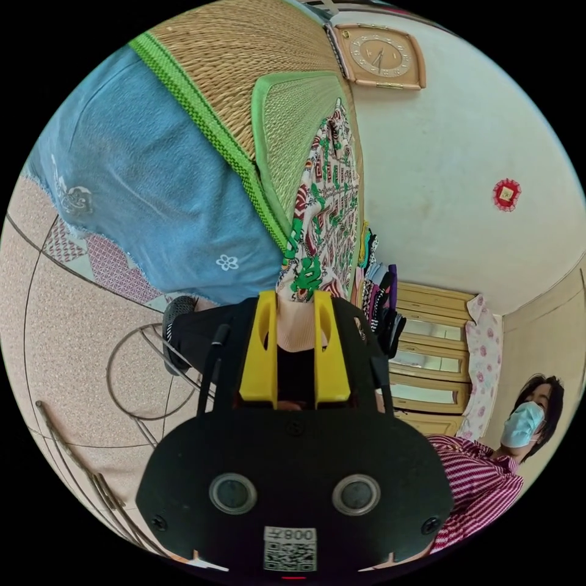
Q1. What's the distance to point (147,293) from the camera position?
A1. 21 in

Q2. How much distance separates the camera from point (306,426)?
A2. 2 in

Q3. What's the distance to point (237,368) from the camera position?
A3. 3 in

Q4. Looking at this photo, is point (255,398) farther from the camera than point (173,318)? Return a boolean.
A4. false

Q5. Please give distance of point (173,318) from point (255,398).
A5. 27 in

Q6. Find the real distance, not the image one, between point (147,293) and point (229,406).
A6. 30 in

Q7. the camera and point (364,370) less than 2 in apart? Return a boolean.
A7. false

